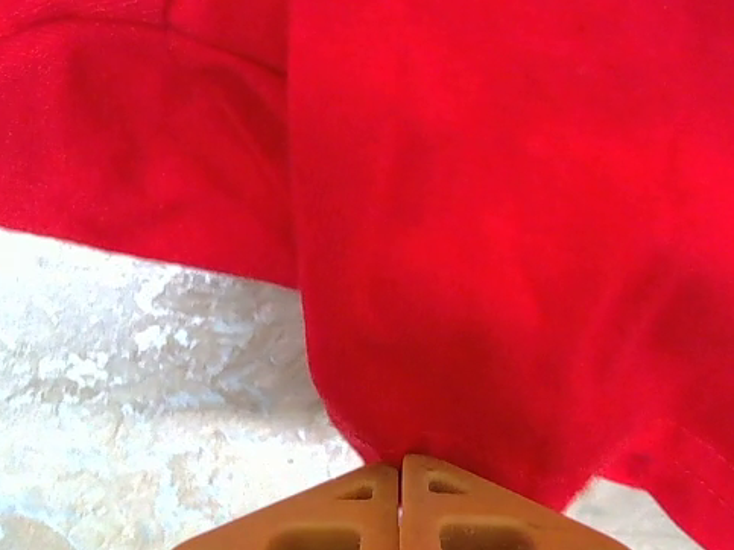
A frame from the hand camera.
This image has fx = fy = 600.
Camera-to-spot at pixel [87, 38] range in inches?
Answer:
3 inches.
Depth to the spot at pixel [2, 222], please. (in inches)
Answer:
4 inches.
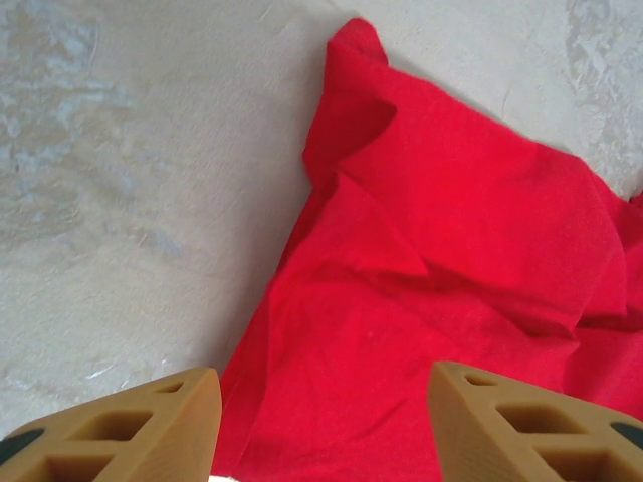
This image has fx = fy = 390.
Camera-to-spot at pixel [518, 256] range in inches?
Answer:
9 inches.
Depth to the spot at pixel [200, 164], please. (in inches)
Answer:
6 inches.
